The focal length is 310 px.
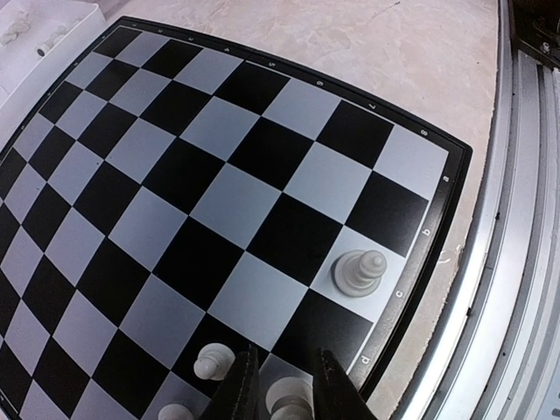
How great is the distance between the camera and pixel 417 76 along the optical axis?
0.605 ft

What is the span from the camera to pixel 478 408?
0.114 meters

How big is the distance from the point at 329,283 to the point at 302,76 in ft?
0.373

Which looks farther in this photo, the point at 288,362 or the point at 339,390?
the point at 288,362

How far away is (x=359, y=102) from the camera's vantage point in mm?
157

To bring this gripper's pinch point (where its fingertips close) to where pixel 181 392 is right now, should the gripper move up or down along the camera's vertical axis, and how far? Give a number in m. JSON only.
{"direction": "down", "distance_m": 0.027}

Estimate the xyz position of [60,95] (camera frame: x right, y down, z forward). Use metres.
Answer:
(-0.160, -0.083, 0.174)

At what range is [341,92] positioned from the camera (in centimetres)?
16.0

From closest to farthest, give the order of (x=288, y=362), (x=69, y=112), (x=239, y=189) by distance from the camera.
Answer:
(x=288, y=362)
(x=239, y=189)
(x=69, y=112)

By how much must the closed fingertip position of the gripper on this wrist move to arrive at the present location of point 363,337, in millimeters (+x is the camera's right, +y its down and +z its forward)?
(33, 2, 24)

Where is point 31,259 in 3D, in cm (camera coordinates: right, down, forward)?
(-14.2, 2.8, 13.4)

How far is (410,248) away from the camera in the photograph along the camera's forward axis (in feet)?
0.425

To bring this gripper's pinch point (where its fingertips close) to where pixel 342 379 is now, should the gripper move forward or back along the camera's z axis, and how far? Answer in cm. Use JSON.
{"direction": "back", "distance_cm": 2.2}

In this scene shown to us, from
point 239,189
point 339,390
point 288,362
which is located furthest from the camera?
point 239,189

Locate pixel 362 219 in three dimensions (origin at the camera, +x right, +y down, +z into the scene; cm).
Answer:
(3.6, 0.4, 13.5)

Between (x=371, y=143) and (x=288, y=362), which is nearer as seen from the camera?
(x=288, y=362)

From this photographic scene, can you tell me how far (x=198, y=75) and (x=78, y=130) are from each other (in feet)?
0.274

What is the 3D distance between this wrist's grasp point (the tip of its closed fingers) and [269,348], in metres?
0.025

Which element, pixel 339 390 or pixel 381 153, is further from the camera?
pixel 381 153

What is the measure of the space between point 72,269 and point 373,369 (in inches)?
5.93

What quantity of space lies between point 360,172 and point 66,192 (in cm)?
16.0

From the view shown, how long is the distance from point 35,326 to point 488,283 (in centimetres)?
24.5

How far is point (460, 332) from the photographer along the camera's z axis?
0.427ft

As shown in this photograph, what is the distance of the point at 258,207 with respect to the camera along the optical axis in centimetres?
13.9

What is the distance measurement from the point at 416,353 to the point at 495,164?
0.123m

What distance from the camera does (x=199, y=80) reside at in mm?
167

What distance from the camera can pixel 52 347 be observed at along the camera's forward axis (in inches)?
4.64
